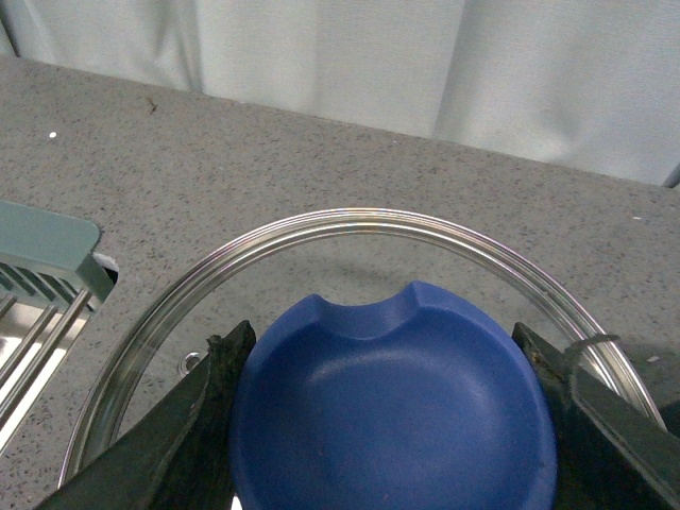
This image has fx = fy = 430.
> Identify whichever of the surface at 660,265 and the surface at 51,463 lies farther from the camera.
the surface at 660,265
> Give an estimate of the distance between the surface at 500,307 and the surface at 347,427. In millimetres, please.
197 millimetres
> What's the camera's distance to the surface at 500,307 in millimetres?
257 millimetres
> I want to know how far the surface at 347,427 is from the camera. In millimetres, please.
85 millimetres
